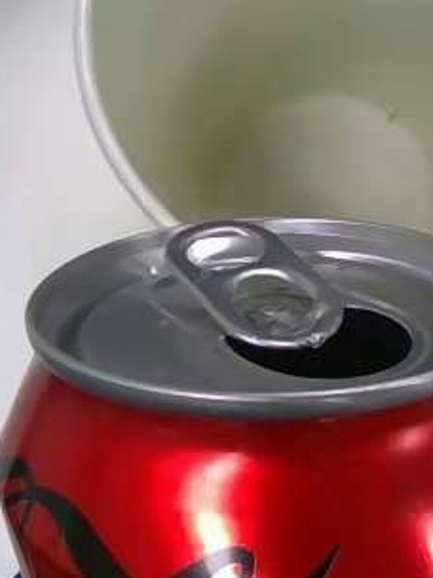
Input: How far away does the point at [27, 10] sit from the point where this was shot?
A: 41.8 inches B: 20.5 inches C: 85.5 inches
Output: B
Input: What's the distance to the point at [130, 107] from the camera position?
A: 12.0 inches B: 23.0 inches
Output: A
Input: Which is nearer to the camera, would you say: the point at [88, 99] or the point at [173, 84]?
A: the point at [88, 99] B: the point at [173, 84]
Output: A
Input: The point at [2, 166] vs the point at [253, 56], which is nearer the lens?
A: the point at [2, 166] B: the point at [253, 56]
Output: B
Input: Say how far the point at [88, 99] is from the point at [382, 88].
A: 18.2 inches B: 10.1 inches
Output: B
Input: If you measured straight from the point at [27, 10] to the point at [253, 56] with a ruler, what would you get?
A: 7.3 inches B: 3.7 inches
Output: A
